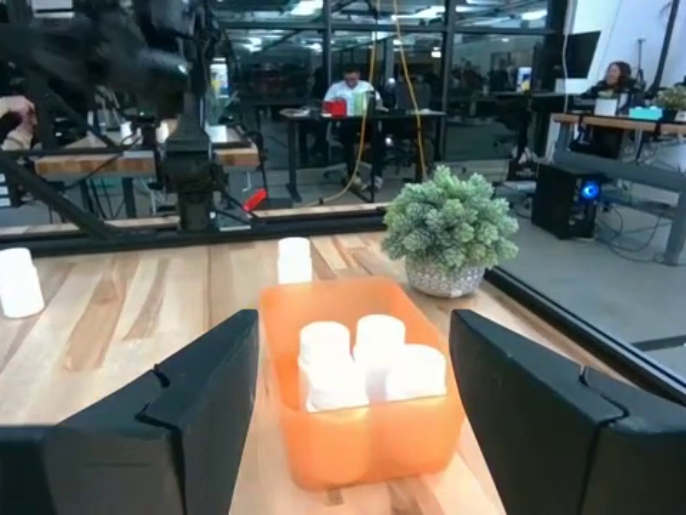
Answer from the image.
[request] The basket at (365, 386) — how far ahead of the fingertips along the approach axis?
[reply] 16.8 centimeters.
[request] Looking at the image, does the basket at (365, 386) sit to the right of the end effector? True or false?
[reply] True.
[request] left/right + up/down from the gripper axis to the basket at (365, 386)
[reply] Right: 2.0 centimeters and down: 13.8 centimeters.
